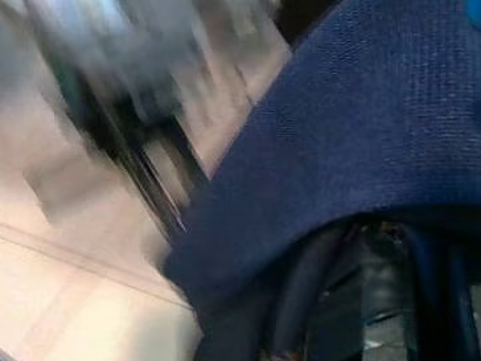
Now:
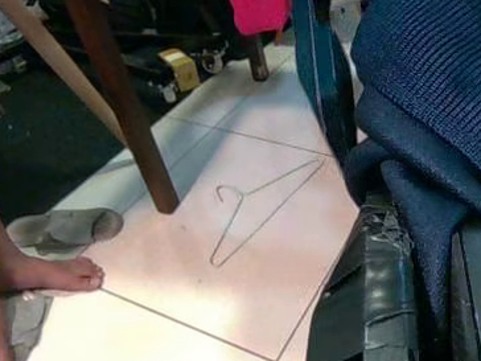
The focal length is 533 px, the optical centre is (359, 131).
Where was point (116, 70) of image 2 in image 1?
out of view
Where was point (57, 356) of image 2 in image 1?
out of view
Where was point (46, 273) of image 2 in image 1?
out of view
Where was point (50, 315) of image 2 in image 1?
out of view
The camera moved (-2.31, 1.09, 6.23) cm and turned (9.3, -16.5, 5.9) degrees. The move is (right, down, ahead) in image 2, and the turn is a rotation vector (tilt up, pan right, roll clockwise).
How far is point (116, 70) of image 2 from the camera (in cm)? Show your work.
In image 1: out of view, so can't triangulate
Depth ≈ 106.3 cm
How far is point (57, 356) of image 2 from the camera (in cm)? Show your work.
In image 1: out of view, so can't triangulate
Depth ≈ 101.3 cm
